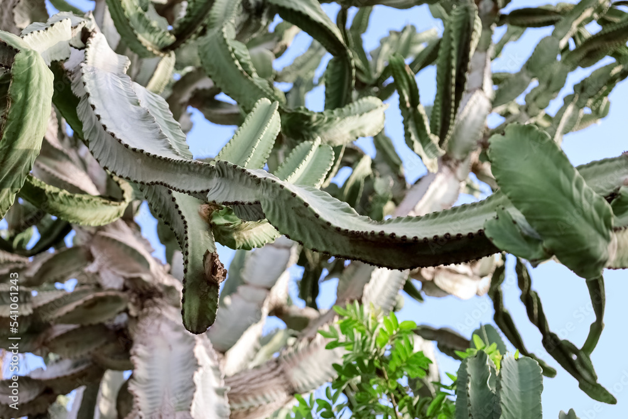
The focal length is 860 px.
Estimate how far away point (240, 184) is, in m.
1.235
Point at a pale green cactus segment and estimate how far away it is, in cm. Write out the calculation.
Location: (554, 198)
Opposite edges: (505, 132), (604, 265)
Size in the image = √((604 − 505)² + (265 − 132)²) = 166 px
Real size ≈ 20.0 cm
Distance from the camera = focal length × real size / size in the image = 860 × 20.0 / 166 = 103.6 cm
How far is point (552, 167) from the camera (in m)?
1.043
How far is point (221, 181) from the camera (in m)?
1.257
